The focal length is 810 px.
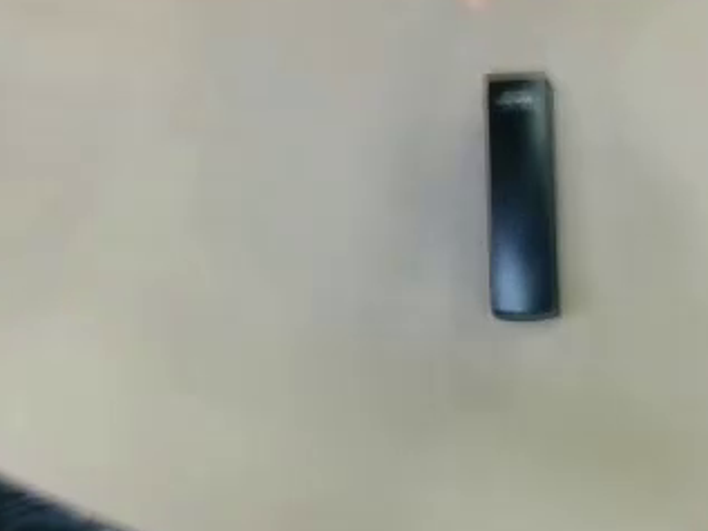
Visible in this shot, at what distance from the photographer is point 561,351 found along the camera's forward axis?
1.281 ft

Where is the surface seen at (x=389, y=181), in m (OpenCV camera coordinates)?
(0.017, -0.042, 0.405)

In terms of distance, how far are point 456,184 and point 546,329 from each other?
0.277ft

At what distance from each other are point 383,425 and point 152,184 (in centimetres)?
18.0

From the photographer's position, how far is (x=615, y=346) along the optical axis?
384 millimetres

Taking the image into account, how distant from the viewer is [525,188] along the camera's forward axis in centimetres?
34.5

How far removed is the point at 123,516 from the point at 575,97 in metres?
0.35

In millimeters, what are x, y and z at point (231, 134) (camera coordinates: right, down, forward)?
(-66, -69, 424)

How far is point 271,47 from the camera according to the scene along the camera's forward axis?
416mm

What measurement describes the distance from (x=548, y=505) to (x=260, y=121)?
25.0 centimetres

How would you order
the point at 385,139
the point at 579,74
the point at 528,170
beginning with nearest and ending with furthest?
the point at 528,170, the point at 579,74, the point at 385,139

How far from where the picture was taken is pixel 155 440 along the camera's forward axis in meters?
0.45

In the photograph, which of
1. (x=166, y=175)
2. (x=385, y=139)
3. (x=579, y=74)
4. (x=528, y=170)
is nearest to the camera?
(x=528, y=170)

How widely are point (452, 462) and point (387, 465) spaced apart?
0.112 ft

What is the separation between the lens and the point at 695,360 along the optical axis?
37.5 cm

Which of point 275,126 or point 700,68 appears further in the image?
point 275,126

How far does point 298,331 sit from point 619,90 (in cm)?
20.4

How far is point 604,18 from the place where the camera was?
0.38 meters

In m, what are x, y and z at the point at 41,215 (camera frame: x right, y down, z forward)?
(-0.185, -0.031, 0.455)

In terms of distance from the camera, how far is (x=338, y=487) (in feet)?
1.39

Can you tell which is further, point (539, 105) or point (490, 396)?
point (490, 396)

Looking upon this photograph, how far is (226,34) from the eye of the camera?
16.60 inches
